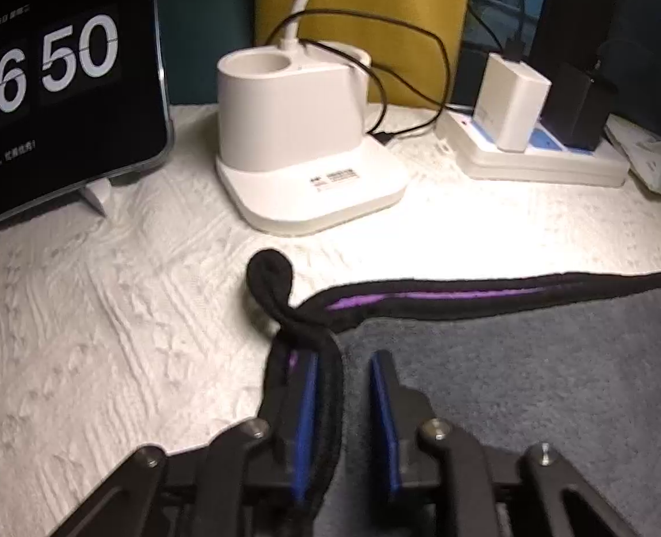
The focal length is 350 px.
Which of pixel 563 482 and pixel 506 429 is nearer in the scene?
pixel 563 482

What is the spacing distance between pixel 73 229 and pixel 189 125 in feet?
0.406

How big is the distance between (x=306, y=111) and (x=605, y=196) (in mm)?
257

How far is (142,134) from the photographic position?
18.6cm

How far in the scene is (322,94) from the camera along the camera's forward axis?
0.575ft

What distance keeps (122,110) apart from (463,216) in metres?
0.218

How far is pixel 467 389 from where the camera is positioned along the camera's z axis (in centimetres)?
11.7

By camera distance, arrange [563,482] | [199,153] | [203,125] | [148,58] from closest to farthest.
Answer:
[563,482] < [148,58] < [199,153] < [203,125]

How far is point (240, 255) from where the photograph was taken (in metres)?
0.165

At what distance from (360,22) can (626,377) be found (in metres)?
0.264

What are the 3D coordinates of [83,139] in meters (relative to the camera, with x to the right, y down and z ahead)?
(-0.156, -0.081, 0.171)

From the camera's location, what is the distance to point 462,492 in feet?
0.182

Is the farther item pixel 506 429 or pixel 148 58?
pixel 148 58

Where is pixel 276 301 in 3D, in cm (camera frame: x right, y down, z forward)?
(-2.1, 1.3, 13.7)

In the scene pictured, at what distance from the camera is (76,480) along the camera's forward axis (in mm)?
88

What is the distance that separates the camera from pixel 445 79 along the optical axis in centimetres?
23.1

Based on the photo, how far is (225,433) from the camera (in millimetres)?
73

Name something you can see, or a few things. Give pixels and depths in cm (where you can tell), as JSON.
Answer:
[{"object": "clock display", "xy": [20, 92]}, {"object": "white quilted desk", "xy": [84, 334], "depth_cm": 12.9}]
